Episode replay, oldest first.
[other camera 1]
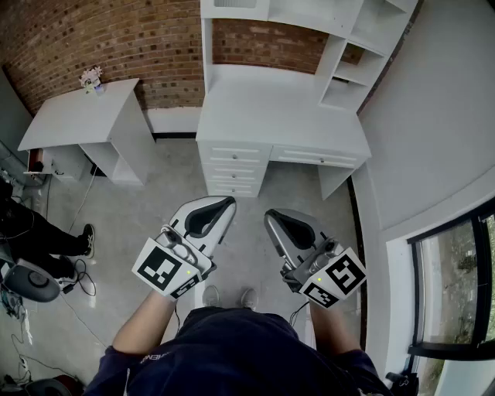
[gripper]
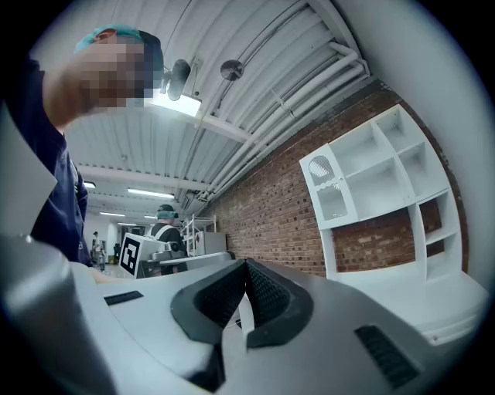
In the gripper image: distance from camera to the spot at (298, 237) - 4 ft
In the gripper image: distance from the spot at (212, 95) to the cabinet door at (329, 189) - 5 ft
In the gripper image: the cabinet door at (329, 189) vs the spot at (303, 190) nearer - The cabinet door at (329, 189)
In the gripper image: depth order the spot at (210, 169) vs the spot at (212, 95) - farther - The spot at (210, 169)
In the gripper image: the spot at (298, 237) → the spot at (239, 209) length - 4 ft
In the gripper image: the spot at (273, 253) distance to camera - 5 ft
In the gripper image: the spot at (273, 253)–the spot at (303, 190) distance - 3 ft
